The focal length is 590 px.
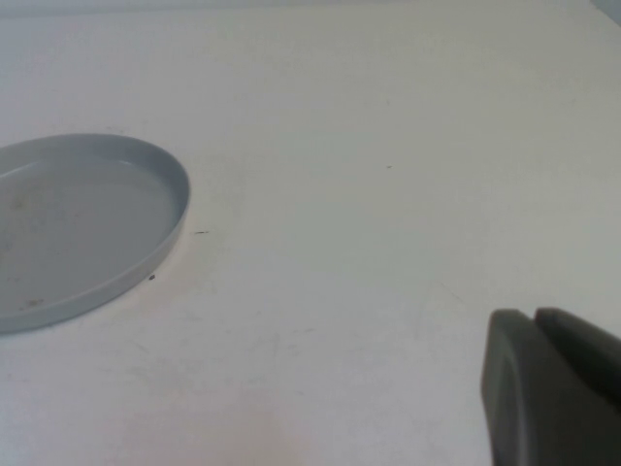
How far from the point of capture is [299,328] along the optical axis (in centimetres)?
32.3

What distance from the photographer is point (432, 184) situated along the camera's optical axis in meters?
0.430

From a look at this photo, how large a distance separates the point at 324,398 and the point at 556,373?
0.687 feet

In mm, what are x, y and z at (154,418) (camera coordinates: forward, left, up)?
(281, 73, -82)

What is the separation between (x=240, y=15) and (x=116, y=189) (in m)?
0.377

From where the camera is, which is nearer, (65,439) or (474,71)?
(65,439)

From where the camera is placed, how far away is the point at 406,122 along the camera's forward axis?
502 millimetres

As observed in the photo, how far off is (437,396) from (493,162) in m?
0.226

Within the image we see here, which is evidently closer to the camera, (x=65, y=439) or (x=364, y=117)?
(x=65, y=439)

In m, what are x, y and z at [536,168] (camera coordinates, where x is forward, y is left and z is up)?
(0.445, -0.171, 0.058)

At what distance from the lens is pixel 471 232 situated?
38.7 cm

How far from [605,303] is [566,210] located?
0.290 ft

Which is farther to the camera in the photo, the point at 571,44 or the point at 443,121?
the point at 571,44

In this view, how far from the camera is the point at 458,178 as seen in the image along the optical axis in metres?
0.437

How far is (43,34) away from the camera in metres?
0.664

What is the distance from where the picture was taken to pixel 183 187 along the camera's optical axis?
406 millimetres

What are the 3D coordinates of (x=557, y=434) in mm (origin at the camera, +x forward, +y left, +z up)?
(72, -30, -23)

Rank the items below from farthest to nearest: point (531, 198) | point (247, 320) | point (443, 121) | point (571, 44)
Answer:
point (571, 44) > point (443, 121) > point (531, 198) > point (247, 320)

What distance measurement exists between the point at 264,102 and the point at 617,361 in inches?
18.62

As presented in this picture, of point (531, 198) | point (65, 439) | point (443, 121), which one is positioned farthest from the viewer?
point (443, 121)

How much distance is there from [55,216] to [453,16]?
0.519 meters

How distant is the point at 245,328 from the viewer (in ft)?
1.062

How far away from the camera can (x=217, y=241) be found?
382 millimetres
